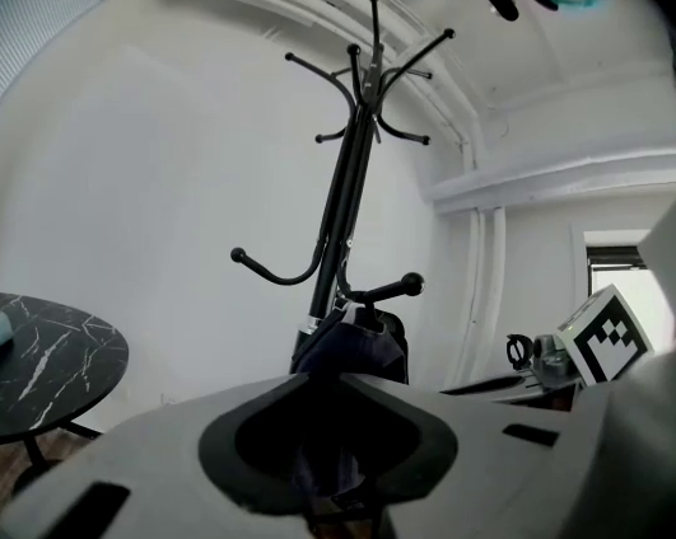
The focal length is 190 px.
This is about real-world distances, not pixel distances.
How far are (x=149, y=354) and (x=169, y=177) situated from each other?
29.88 inches

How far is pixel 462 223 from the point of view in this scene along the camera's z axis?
1559 mm

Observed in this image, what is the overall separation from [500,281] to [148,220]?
201.8cm

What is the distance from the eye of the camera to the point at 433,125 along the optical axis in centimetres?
155.8

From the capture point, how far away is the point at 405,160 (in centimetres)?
138.3

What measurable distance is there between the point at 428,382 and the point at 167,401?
5.552 feet

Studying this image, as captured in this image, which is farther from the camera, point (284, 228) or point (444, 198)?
point (444, 198)

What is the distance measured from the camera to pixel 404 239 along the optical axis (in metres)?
1.348

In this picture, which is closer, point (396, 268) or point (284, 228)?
point (284, 228)

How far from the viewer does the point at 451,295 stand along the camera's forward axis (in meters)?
1.455

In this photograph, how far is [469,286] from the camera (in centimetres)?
130.2

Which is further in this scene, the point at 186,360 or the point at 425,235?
the point at 425,235

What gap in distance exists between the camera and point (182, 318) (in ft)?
2.072

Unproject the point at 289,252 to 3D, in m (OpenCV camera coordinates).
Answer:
(-0.229, -0.084, 0.893)

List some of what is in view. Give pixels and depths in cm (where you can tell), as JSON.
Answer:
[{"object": "coat rack", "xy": [346, 187], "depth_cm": 27.5}, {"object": "cap", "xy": [349, 345]}]

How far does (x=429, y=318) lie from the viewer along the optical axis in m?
1.507

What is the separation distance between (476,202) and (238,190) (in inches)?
64.88

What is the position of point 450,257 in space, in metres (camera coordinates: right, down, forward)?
(0.971, -0.112, 1.559)
